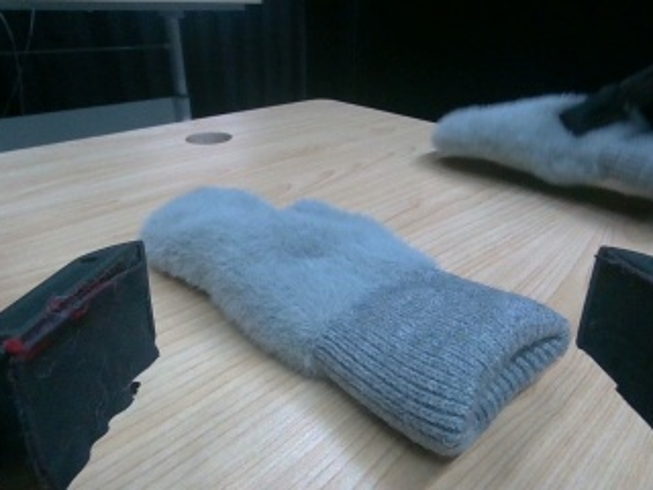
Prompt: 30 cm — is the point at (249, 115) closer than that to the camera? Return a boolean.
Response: False

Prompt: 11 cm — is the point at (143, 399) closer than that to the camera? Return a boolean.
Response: False

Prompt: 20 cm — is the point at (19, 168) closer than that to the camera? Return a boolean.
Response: False

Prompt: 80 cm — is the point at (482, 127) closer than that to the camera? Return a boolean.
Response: True

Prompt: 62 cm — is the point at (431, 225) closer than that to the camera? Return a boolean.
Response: True

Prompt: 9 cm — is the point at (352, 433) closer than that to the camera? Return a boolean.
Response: False

